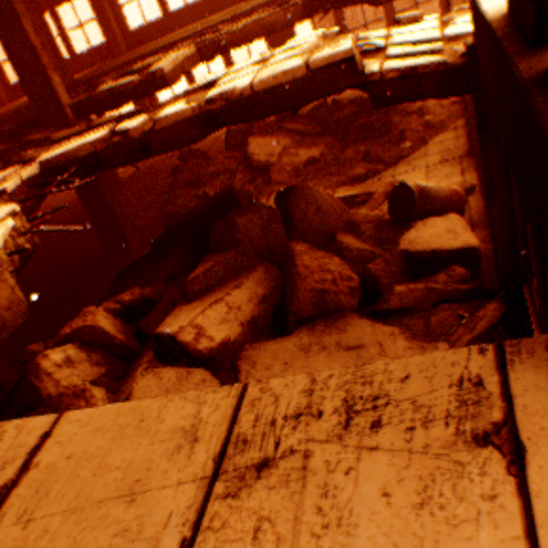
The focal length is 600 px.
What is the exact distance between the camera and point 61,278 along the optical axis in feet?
42.8

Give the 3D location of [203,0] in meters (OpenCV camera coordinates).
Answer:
(-2.26, -8.00, 20.29)

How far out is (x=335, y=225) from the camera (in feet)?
28.3

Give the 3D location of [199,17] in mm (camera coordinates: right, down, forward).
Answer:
(-2409, -7602, 20465)

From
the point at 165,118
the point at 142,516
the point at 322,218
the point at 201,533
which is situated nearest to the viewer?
the point at 201,533

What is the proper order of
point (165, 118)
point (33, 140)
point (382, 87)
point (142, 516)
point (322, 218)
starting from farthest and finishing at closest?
point (33, 140), point (322, 218), point (165, 118), point (382, 87), point (142, 516)

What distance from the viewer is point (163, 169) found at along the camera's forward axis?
62.3ft

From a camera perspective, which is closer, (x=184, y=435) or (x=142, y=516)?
(x=142, y=516)

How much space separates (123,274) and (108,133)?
2.79 metres

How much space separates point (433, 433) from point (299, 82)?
547cm

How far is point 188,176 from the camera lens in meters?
14.2

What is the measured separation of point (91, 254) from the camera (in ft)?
45.5

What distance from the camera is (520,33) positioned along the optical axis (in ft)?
10.8

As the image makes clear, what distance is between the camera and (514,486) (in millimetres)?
926

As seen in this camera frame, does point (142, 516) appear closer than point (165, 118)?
Yes

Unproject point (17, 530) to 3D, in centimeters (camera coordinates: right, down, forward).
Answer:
(-56, 55, 120)

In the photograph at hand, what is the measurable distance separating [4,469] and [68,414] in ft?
0.73

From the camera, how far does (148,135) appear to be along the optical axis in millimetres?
6654

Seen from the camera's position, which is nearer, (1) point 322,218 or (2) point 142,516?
(2) point 142,516

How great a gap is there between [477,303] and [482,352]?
5.44 meters

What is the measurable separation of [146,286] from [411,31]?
171 inches

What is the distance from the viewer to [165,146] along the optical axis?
6.67 meters

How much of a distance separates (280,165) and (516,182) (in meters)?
9.24
